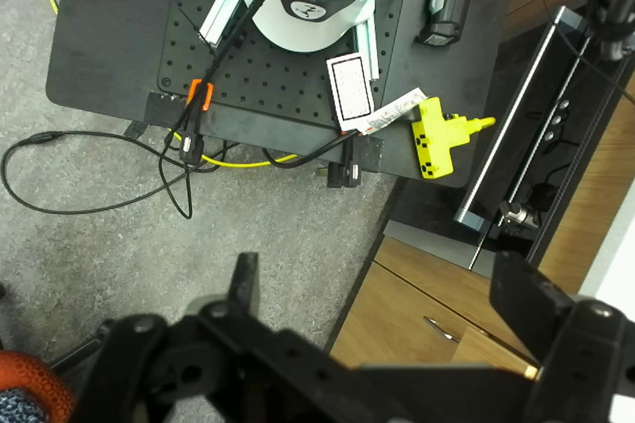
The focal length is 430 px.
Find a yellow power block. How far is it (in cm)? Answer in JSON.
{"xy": [441, 133], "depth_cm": 59.7}
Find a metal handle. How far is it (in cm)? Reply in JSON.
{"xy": [430, 321], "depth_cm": 86.5}
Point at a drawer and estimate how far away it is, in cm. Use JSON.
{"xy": [385, 335], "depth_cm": 103.5}
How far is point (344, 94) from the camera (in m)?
0.582
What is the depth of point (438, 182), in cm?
63.8
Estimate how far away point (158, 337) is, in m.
0.104
